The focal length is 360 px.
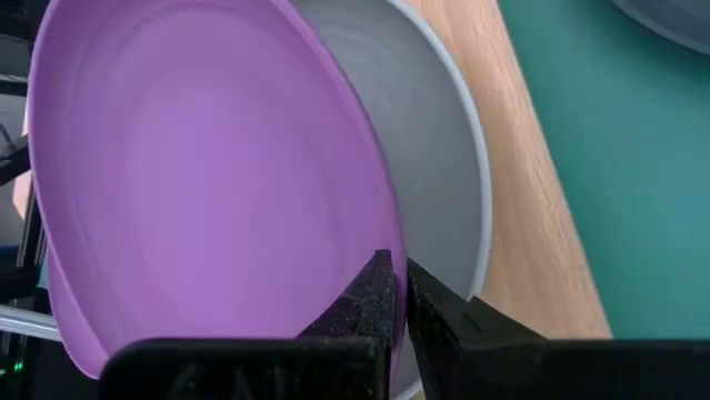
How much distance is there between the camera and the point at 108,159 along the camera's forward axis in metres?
0.176

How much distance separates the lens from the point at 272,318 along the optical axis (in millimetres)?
148

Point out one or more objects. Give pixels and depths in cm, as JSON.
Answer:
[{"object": "pale grey plate", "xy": [445, 167], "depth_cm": 14.5}]

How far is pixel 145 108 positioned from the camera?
0.528 ft

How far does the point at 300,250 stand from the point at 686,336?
0.155m

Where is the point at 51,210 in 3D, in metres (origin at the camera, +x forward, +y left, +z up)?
(0.180, 0.153, -0.005)

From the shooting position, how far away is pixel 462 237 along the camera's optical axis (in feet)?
0.468

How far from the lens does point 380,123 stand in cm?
16.0

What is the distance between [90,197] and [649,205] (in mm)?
256

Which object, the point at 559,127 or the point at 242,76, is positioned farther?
the point at 559,127

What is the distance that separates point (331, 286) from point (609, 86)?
13.9 centimetres

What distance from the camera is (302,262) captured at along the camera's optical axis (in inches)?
5.44

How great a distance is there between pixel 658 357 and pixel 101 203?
0.217m

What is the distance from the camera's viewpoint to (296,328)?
142 mm

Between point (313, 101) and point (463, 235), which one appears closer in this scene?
point (313, 101)

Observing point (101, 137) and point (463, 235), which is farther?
point (101, 137)

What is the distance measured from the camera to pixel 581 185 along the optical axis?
154 millimetres

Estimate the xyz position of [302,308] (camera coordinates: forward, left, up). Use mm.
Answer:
(140, 20, -42)
